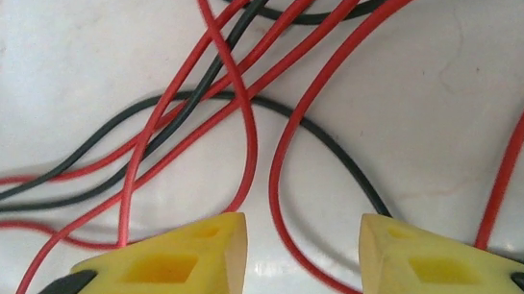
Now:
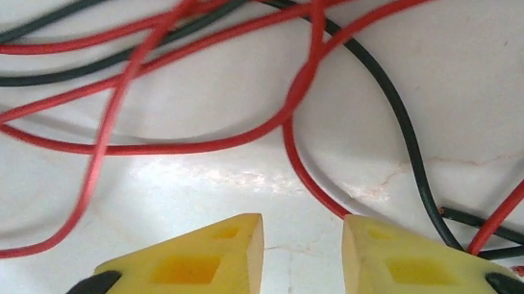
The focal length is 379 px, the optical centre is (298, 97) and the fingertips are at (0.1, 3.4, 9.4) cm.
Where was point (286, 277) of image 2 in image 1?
out of view
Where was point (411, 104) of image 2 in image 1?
[357, 152]
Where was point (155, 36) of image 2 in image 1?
[140, 147]
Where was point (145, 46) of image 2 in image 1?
[136, 155]
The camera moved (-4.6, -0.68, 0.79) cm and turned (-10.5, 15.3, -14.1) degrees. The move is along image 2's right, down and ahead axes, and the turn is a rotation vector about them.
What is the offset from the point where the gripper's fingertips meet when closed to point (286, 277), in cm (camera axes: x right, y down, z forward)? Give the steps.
Same point in image 1: out of view, so can't triangulate
Depth by eye ~ 13.1 cm
Right of the camera = (x - centre x) * depth / focal length = (286 - 298) * 13.1 / 379 = -0.4 cm
Down from the camera = (y - centre y) * depth / focal length = (277 - 97) * 13.1 / 379 = 6.2 cm
Offset = (right, down, depth) - fingertips = (-0.4, 6.2, 13.1) - (0.1, 3.4, 9.4) = (-0.5, 2.8, 3.7) cm
Would the fingertips close on that exact spot? no
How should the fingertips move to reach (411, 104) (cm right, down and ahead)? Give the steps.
Same point in image 1: (357, 152)
Lens distortion: small
Corrected for the turn = (357, 152) rotated by (10.5, -15.3, 14.1) degrees = (249, 83)
Disparity in x = 249 - 411 = -162 px
Pixels from centre = 249 - 298 = -49 px
Depth = (focal length * move right - pixels from centre * move ahead) / disparity = (379 * (-4.6) - (-49) * 0.79) / (-162) = (-1743.4 - (-38.71)) / (-162) = -1704.69 / (-162) = 10.5 cm
Right of the camera = (x - centre x) * depth / focal length = (411 - 298) * 10.5 / 379 = 3.1 cm
Down from the camera = (y - centre y) * depth / focal length = (104 - 97) * 10.5 / 379 = 0.2 cm
Offset = (right, down, depth) - fingertips = (3.1, 0.2, 10.5) - (0.1, 3.4, 9.4) = (3.0, -3.2, 1.1) cm
Would the fingertips close on that exact spot? no
